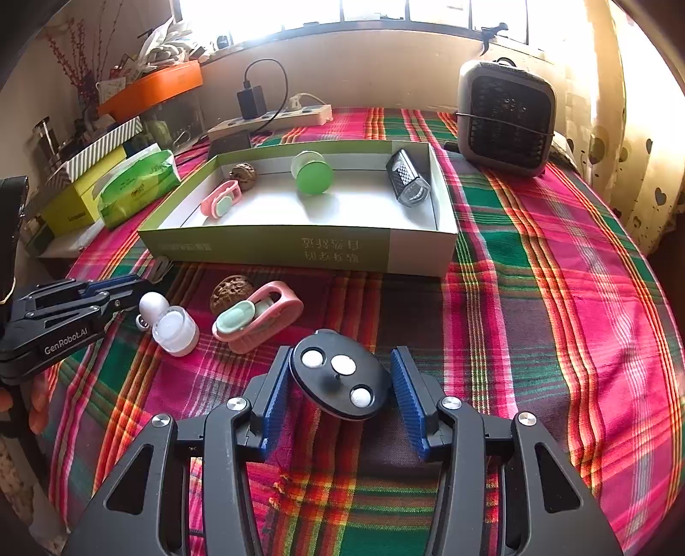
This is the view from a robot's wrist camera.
Along the viewing direction, how far away is point (293, 380) in cm?
Answer:
11.0 cm
Hey, which is nearer the camera, the pink clip located at (261, 319) or the black disc located at (338, 377)?
Answer:
the black disc
From where this photo was taken, how far away is the box located at (300, 250) in cm?
Answer:
15.9 cm
